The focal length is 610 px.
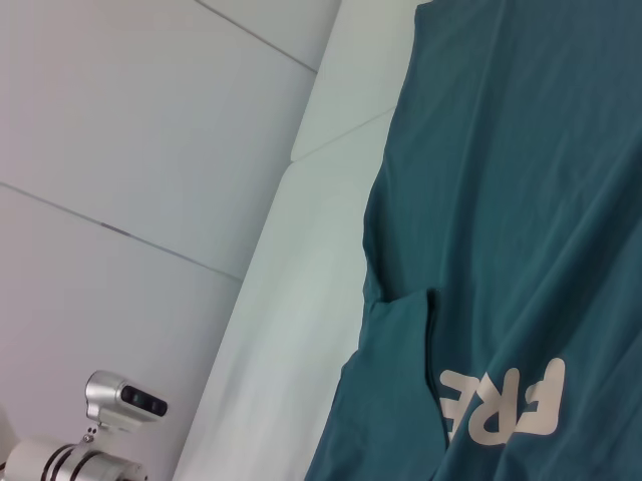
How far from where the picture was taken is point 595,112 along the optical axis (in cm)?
43.3

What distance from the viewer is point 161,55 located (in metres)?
1.00

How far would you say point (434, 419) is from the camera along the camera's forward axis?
0.43 metres

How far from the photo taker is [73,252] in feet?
3.11

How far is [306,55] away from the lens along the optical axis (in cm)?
111.3

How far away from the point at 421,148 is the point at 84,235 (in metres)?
0.58

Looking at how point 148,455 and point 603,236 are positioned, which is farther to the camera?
point 148,455

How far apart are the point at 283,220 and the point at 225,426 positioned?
1.026 feet

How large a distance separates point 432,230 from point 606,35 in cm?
20.5

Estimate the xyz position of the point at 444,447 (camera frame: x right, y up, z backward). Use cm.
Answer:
(8.0, -13.8, -41.4)

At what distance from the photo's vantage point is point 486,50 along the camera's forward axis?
59.5 cm

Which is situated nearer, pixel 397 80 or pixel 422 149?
pixel 422 149

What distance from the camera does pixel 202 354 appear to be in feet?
3.35

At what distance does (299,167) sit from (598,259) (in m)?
0.66

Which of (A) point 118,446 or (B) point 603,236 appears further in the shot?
(A) point 118,446

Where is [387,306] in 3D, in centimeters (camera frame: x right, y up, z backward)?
(5.4, -5.6, -53.9)

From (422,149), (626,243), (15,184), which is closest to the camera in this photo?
(626,243)

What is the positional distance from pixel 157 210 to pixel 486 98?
618mm

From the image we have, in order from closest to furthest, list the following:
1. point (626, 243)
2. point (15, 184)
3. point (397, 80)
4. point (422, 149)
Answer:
1. point (626, 243)
2. point (422, 149)
3. point (397, 80)
4. point (15, 184)

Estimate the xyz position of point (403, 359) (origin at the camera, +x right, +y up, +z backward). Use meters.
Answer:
(0.061, -0.093, -0.484)

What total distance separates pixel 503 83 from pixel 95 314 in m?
0.71

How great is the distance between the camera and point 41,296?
92.7 cm

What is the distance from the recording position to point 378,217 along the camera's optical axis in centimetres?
64.1
